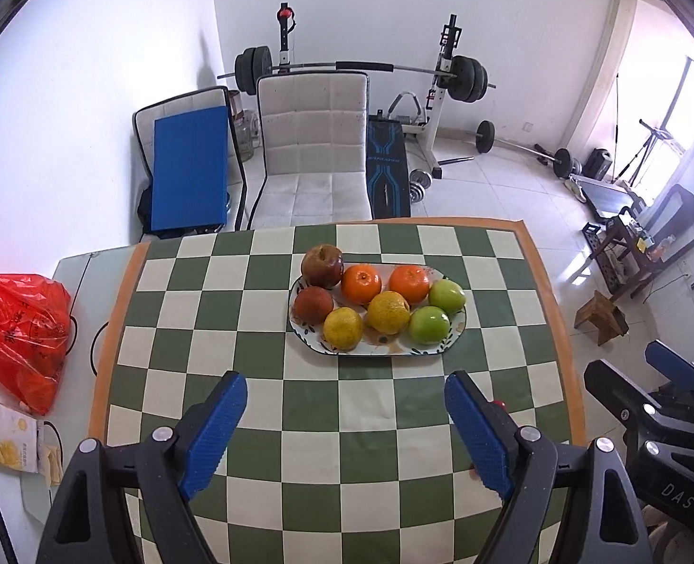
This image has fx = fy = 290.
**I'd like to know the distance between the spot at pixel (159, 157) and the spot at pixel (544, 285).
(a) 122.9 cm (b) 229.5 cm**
(a) 122.9 cm

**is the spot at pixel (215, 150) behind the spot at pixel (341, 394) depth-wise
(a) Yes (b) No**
(a) Yes

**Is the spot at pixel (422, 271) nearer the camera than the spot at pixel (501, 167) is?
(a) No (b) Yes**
(b) Yes

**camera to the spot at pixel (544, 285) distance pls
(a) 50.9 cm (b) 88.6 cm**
(a) 50.9 cm

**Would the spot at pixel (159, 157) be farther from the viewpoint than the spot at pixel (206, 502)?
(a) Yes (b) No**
(a) Yes

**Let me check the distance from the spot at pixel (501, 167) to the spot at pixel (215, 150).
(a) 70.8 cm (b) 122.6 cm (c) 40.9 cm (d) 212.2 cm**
(d) 212.2 cm

